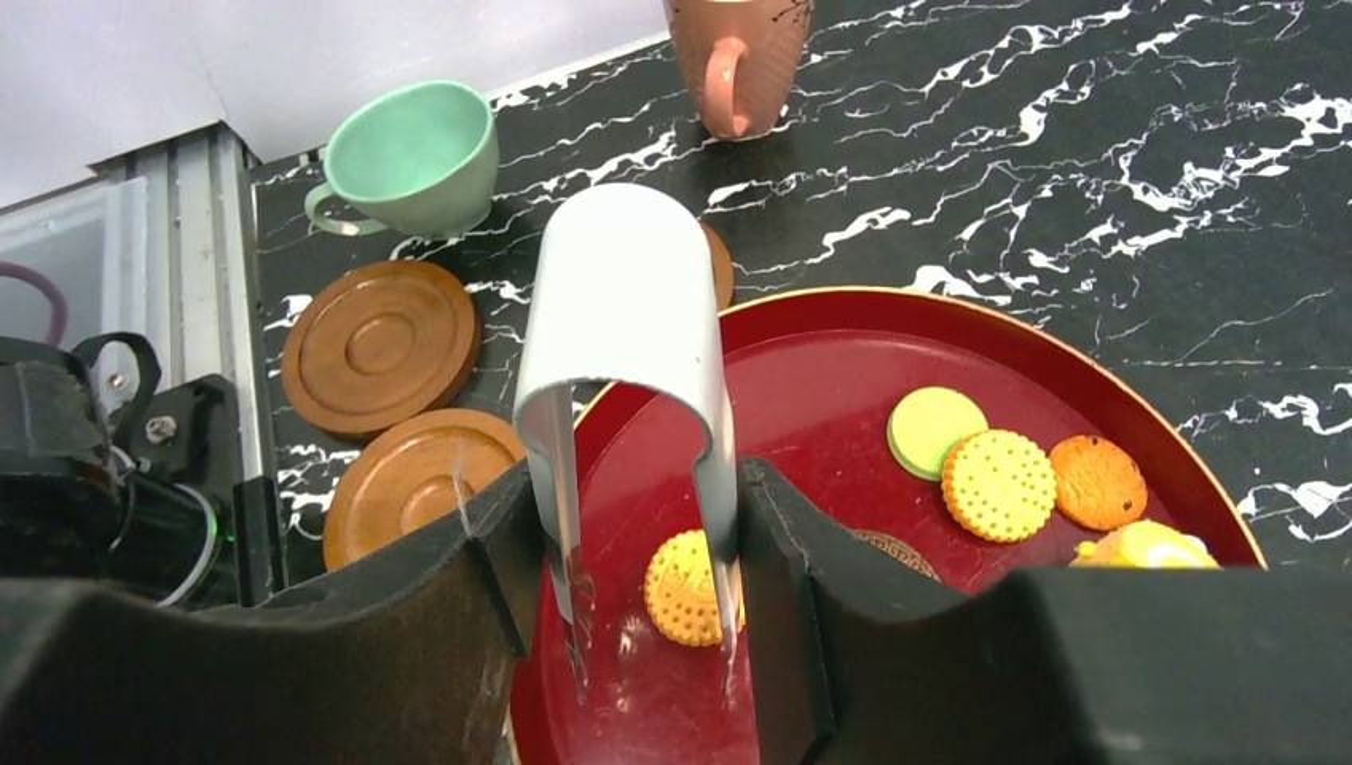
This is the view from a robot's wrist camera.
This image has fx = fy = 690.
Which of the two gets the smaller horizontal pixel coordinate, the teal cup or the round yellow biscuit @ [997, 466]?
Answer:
the teal cup
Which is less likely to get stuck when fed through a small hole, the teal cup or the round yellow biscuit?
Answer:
the round yellow biscuit
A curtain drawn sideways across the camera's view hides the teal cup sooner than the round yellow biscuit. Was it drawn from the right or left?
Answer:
left
